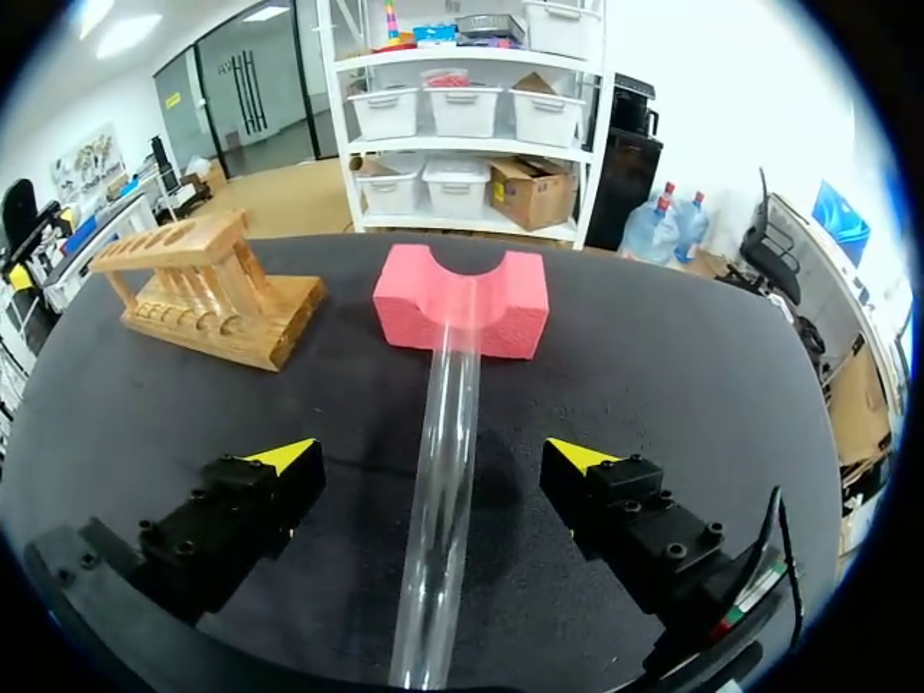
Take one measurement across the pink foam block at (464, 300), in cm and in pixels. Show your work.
Real span ~ 8.0 cm
Edge pixels: (374, 293), (547, 307)
Apparent span = sqrt((547 - 374)**2 + (307 - 293)**2) = 174 px
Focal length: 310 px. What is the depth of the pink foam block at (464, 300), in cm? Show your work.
Distance = focal length * real span / apparent span = 310 * 8.0 / 174 = 14.3 cm
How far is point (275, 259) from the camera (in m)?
0.23
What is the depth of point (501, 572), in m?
0.09
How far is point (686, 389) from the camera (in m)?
0.14
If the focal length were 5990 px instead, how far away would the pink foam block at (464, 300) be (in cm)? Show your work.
Distance = focal length * real span / apparent span = 5990 * 8.0 / 174 = 275.4 cm
